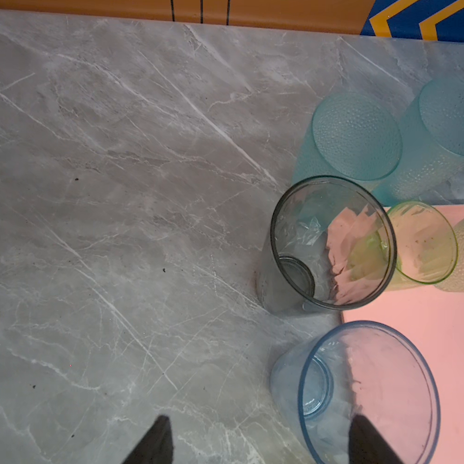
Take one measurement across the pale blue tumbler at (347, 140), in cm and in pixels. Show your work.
Actual size ~ 8.1 cm
Edge pixels: (304, 136), (401, 145)
Apparent size = sqrt((401 - 304)**2 + (145 - 136)**2) = 97 px
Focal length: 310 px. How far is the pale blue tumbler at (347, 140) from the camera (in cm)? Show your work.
Distance from the camera = focal length * actual size / apparent size = 310 * 8.1 / 97 = 25.9 cm
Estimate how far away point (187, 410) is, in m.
0.278
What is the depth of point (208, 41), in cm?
39.9
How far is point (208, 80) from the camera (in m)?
0.382
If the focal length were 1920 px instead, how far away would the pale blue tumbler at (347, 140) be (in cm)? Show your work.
Distance from the camera = focal length * actual size / apparent size = 1920 * 8.1 / 97 = 160.3 cm
